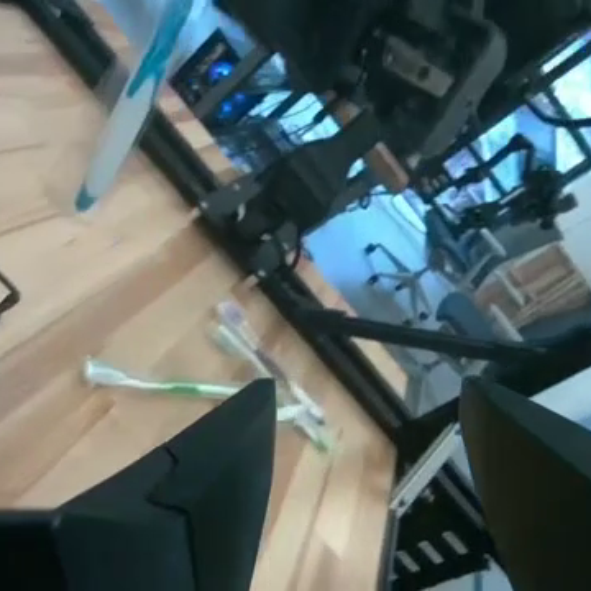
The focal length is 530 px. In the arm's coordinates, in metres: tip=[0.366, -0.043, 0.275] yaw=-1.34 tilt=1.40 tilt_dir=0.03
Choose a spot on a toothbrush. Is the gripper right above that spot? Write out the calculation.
Toothbrush: pixel (135, 100)
Going straight down, the gripper lands: left of the image
Offset right in the image ≈ -0.075 m (measured in the arm's xy plane; from this camera angle, the point appears right of the landing spot)
Offset up in the image ≈ 0.150 m
Image right, in the arm's axes = (cos(yaw), sin(yaw)) = (cos(-1.34), sin(-1.34)) = (0.229, -0.973)
Image up, in the arm's axes = (-sin(yaw), cos(yaw)) = (0.973, 0.229)
Move = offset right × image right + offset up × image up = -0.075 × (0.229, -0.973) + 0.150 × (0.973, 0.229) = (0.129, 0.107) m
Target = tip + move = (0.366, -0.043) + (0.129, 0.107) = (0.495, 0.064) m
Distance to move = √(0.129² + 0.107²) = 0.168 m
Lined up (within 0.02 m)? 0.168 ≥ 0.02, so no
